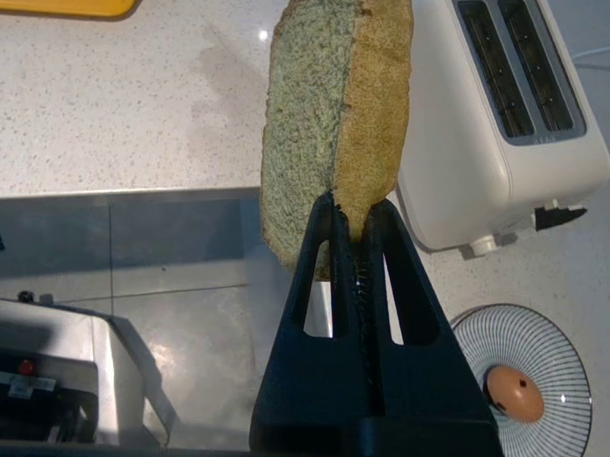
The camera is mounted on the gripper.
The brown egg @ (x=513, y=393) measures 4.2 centimeters across.
The distance between the lens and the white toaster @ (x=509, y=107) is 36.2 centimeters.
Measured from the camera, the striped plate @ (x=551, y=365) is 47.7 centimeters away.
The z-distance from the camera to the brown egg @ (x=513, y=393) is 42.7 centimeters.
